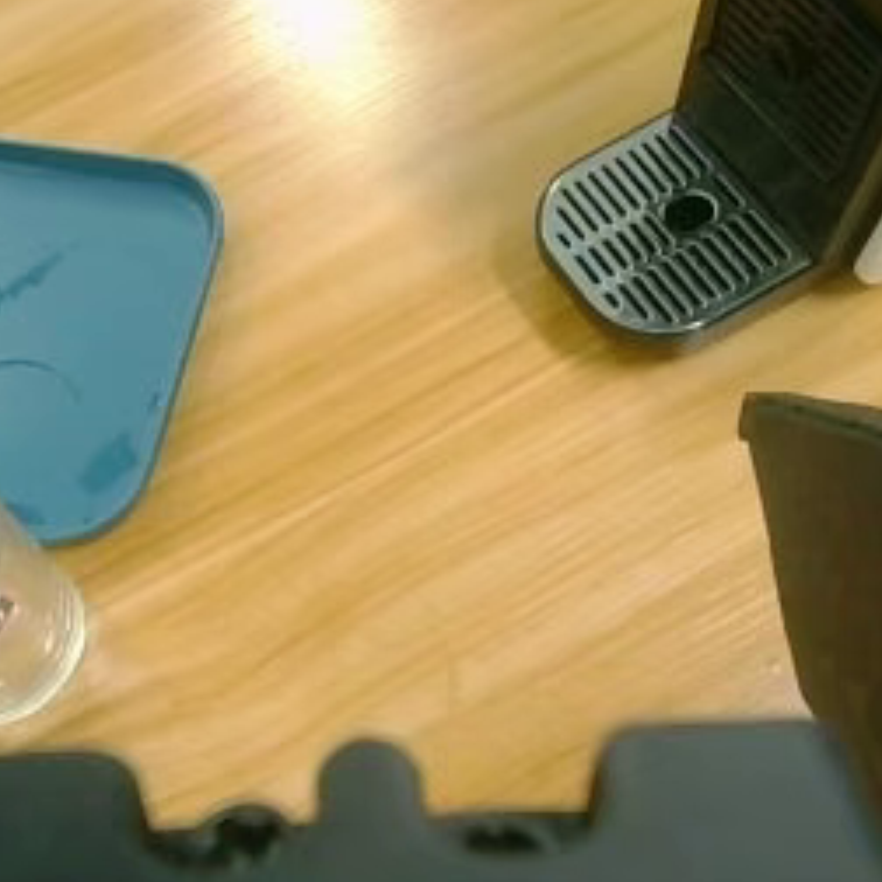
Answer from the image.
Operator: Find the depth of the drip tray @ x=652, y=232.
Robot: The drip tray @ x=652, y=232 sits 37.8 centimetres from the camera.
Operator: To grasp the drip tray @ x=652, y=232, what opening width is needed?
Robot: The drip tray @ x=652, y=232 has a width of 8.6 centimetres.
